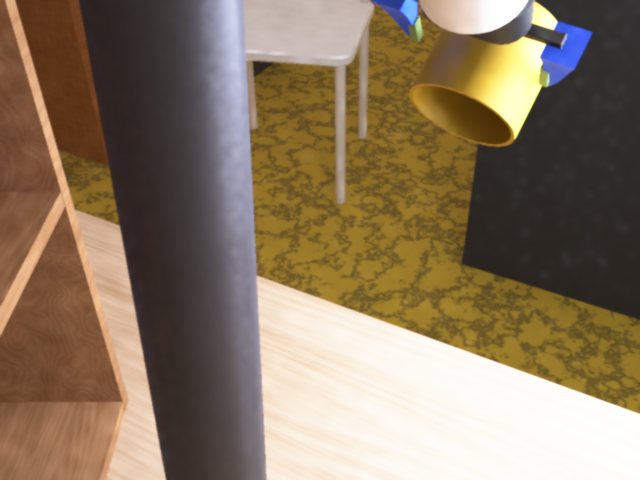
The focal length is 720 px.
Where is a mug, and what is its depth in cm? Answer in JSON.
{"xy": [481, 80], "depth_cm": 50.3}
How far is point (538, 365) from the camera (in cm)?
160.8
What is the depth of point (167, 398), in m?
0.310
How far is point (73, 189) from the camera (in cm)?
219.9
